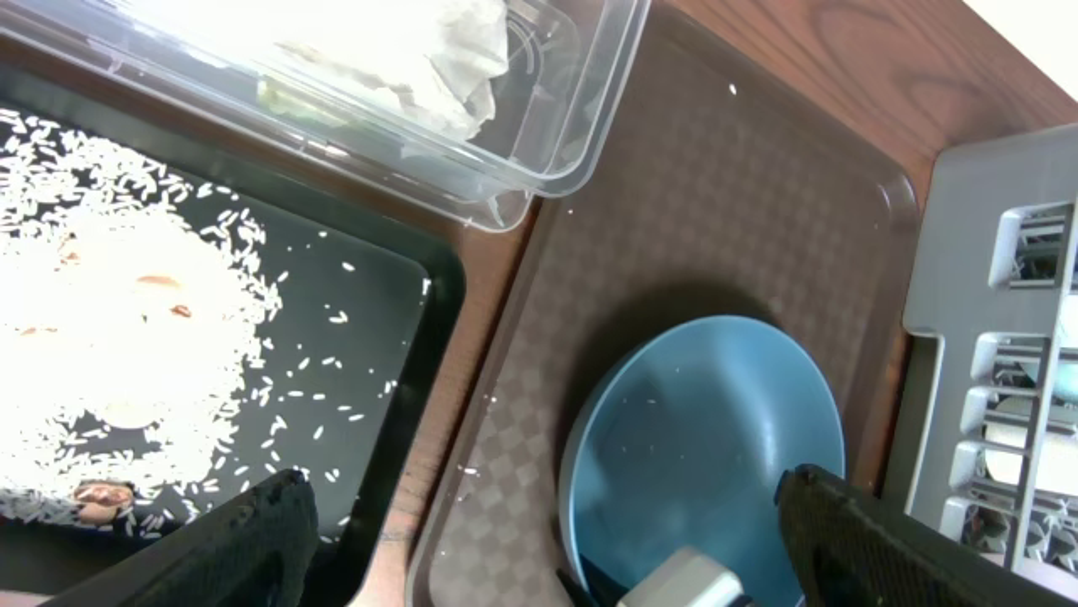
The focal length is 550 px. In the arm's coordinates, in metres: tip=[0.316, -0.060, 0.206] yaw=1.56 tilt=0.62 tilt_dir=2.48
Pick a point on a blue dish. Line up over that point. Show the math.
Blue dish: at (709, 412)
Going straight down, the gripper lands at: (384, 375)
Gap right in the picture: about 0.204 m
Gap up in the picture: about -0.031 m
Picture right, in the arm's axes = (cos(yaw), sin(yaw)) = (cos(1.56), sin(1.56)) = (0.011, 1.000)
Picture up, in the arm's axes = (-sin(yaw), cos(yaw)) = (-1.000, 0.011)
Move = gap right * picture right + gap up * picture up = 0.204 * (0.011, 1.000) + (-0.031) * (-1.000, 0.011) = (0.033, 0.204) m
Goal = tip + move = (0.316, -0.060) + (0.033, 0.204) = (0.349, 0.144) m
Distance to move = sqrt(0.033^2 + 0.204^2) = 0.207 m
Lined up before the move (within 0.02 m)? 0.207 >= 0.02, so no
